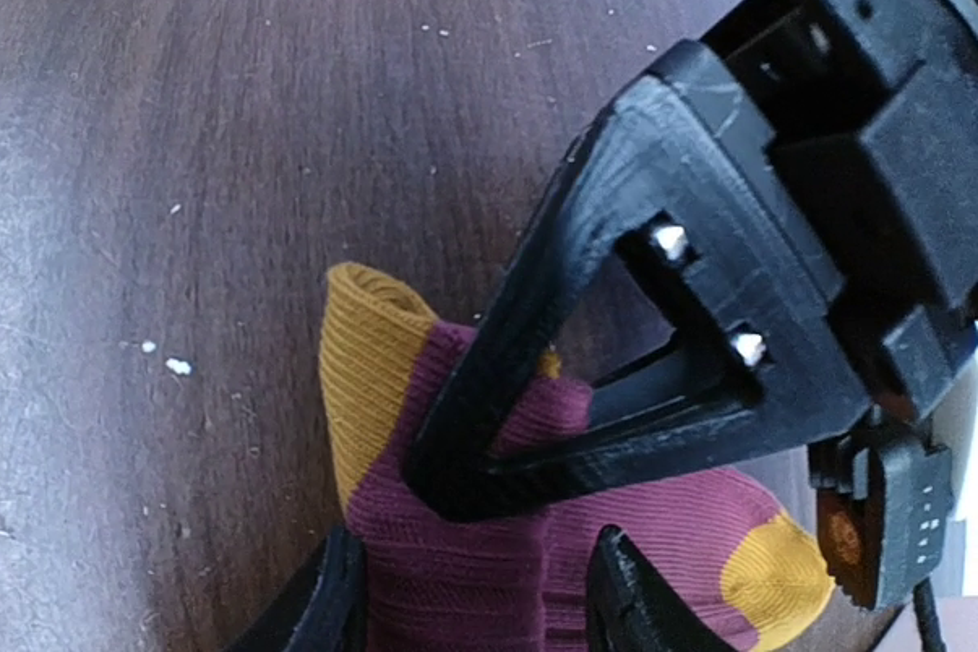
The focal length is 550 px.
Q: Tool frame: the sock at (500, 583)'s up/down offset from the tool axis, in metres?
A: 0.012 down
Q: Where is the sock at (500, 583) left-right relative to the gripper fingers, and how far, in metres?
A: 0.005 right
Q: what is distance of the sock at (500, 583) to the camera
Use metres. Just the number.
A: 0.097
